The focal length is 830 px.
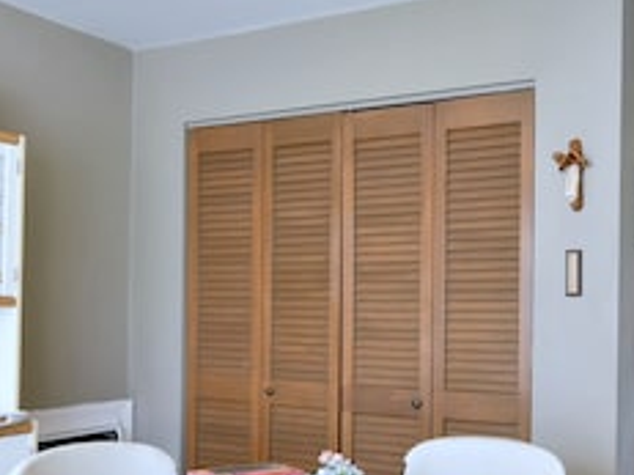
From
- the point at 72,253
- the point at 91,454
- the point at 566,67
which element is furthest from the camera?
the point at 72,253

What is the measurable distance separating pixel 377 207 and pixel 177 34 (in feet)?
4.23

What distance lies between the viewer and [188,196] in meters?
3.98

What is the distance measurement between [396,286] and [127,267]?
145cm

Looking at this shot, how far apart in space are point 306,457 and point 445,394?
2.44ft

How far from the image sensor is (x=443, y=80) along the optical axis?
3.25m

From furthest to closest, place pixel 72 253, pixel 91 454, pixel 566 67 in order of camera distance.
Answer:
pixel 72 253
pixel 566 67
pixel 91 454

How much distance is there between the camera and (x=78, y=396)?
3825mm

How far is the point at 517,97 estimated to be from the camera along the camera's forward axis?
10.2 ft

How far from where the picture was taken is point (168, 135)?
4054 millimetres

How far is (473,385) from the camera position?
10.2ft

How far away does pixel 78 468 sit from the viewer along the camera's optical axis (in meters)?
2.26

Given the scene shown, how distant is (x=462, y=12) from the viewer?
3241mm

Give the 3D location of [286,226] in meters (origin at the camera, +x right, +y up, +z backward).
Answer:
(-0.12, 0.03, -3.67)

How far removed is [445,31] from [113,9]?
4.57 feet

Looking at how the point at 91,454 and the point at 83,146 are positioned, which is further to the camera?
the point at 83,146

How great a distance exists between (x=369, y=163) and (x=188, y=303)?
3.73 ft

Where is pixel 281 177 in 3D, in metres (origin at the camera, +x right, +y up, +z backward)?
(-0.14, 0.25, -3.71)

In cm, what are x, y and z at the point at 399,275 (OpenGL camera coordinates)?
(34, -16, -334)

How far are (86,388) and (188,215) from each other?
920mm

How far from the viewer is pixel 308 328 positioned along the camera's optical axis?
3.57 metres

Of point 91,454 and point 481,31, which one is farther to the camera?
point 481,31

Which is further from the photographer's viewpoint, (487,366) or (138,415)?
(138,415)
